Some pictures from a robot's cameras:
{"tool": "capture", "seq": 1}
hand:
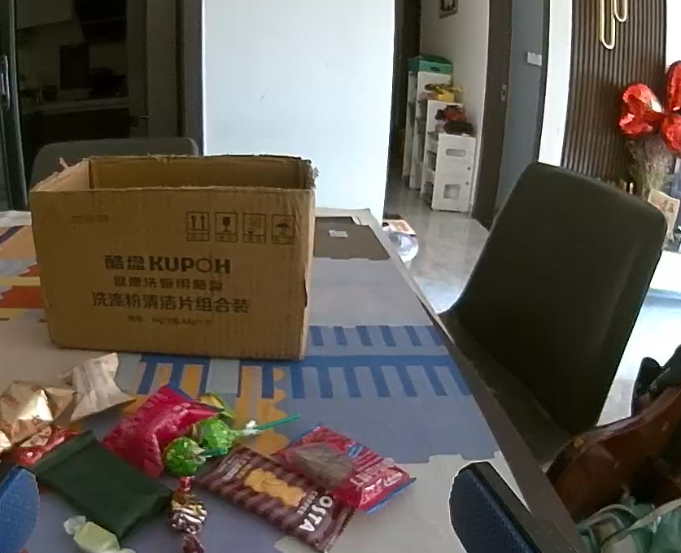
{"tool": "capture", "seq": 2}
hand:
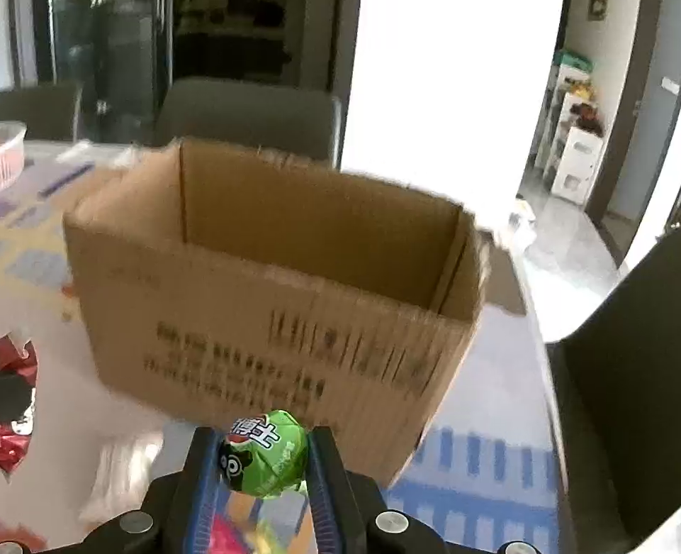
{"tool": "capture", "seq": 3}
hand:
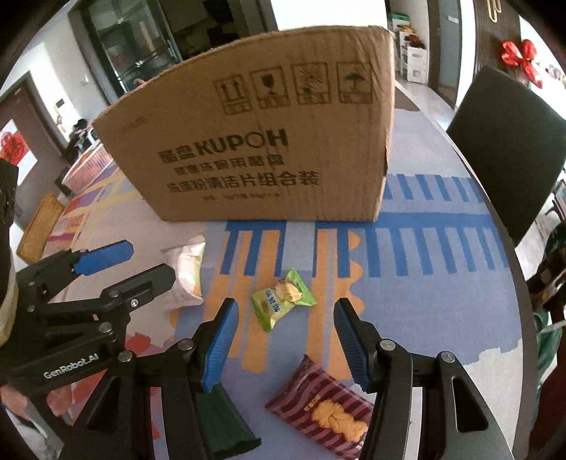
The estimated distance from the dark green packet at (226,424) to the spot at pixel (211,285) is 0.1 m.
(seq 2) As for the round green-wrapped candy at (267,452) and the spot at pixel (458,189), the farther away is the spot at pixel (458,189).
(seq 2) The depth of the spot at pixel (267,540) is 0.2 m.
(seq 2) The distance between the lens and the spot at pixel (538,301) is 1.9 m.
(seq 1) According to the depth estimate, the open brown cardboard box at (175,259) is 0.4 m from the camera.
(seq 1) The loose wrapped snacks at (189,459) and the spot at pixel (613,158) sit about 2.8 m from each other.
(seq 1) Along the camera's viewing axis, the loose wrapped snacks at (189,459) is 0.3 m out.
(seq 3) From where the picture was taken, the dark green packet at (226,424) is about 0.1 m away.
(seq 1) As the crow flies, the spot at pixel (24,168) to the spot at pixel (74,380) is 1.7 m.
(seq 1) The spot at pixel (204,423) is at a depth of 0.3 m.
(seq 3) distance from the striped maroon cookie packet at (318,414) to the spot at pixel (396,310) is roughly 0.1 m
